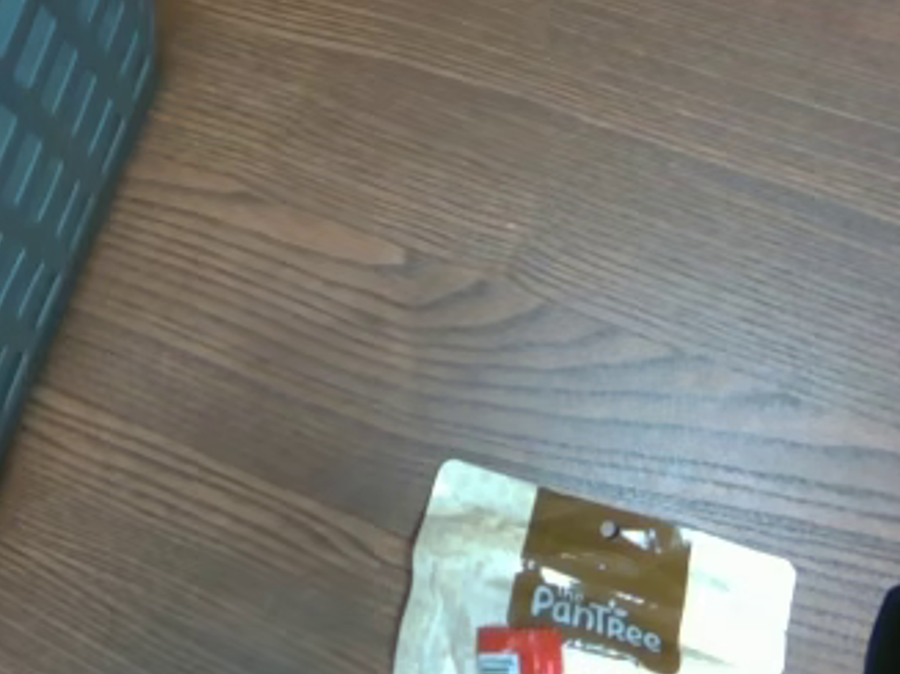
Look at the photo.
Looking at the image, is the snack bag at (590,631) situated on the gripper's left or right? Tell me briefly.
Right, no doubt.
Teleop check — nudging the hand 4 in forward, would it still be short of the snack bag? (yes/no)
Yes
